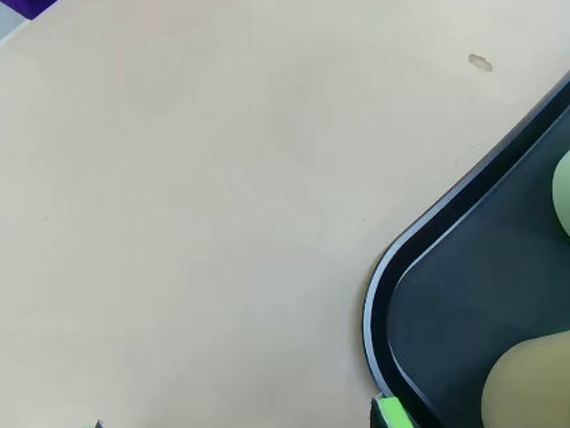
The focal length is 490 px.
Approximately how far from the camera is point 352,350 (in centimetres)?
22.9

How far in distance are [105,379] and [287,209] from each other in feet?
0.419

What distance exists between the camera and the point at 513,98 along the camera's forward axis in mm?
264

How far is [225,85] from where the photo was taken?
26.6 centimetres

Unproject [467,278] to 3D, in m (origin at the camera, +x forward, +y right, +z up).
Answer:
(0.233, 0.092, -0.031)

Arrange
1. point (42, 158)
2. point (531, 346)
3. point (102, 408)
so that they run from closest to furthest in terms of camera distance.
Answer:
point (531, 346) < point (102, 408) < point (42, 158)

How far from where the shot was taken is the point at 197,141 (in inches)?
10.14

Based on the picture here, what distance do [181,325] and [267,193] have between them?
0.261 feet

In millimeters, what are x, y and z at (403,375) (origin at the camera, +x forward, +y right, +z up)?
(222, 58, -77)

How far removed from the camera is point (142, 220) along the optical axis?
0.810 feet

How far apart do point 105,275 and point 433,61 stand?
0.221 m

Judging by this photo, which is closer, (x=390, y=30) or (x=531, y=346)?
(x=531, y=346)

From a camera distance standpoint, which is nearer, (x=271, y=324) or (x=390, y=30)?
(x=271, y=324)

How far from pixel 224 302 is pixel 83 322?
0.248 ft

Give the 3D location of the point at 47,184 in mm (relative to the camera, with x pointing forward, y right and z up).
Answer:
(253, -134, 18)

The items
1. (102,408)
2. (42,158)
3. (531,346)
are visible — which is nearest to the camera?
(531,346)

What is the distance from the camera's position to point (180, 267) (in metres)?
0.240

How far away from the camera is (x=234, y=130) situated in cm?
25.9

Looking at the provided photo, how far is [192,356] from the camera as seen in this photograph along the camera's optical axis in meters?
0.229

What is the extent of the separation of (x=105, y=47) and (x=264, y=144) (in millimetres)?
121

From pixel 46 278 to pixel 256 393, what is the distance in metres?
0.128

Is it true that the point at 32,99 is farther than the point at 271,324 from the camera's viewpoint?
Yes

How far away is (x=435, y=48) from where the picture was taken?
0.893 ft
